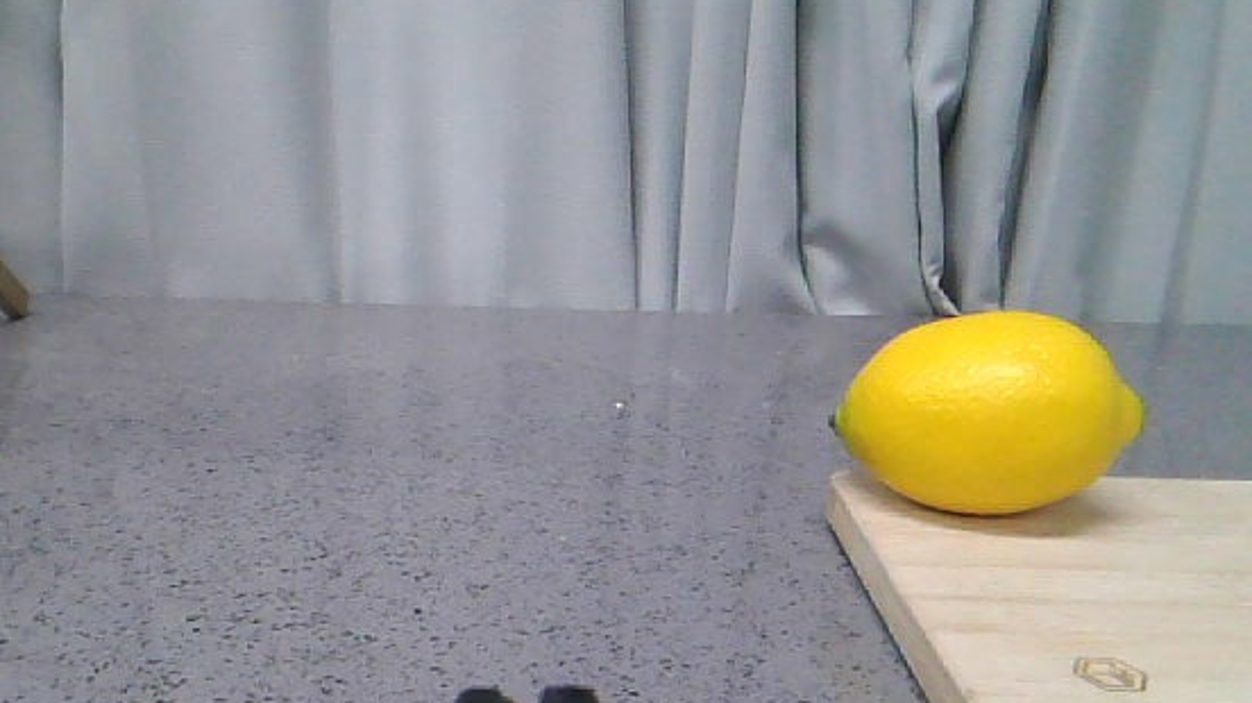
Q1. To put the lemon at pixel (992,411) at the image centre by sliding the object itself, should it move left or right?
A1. left

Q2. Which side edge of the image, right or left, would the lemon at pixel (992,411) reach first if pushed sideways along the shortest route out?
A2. right

